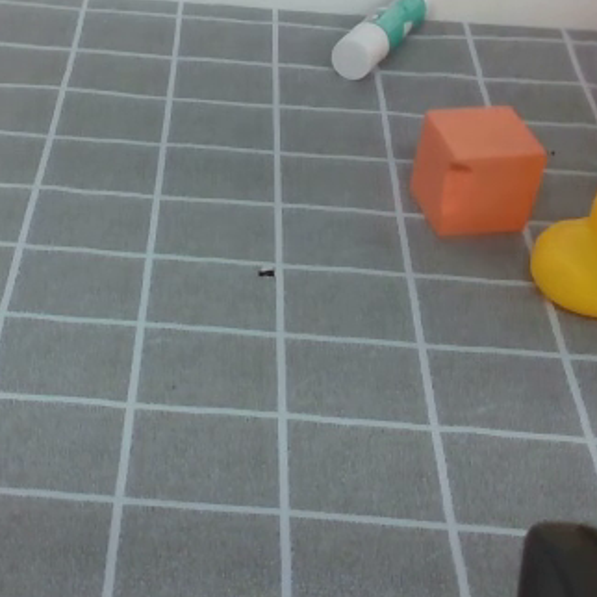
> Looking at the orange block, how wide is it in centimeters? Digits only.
5.1
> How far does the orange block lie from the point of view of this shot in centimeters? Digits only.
42.4
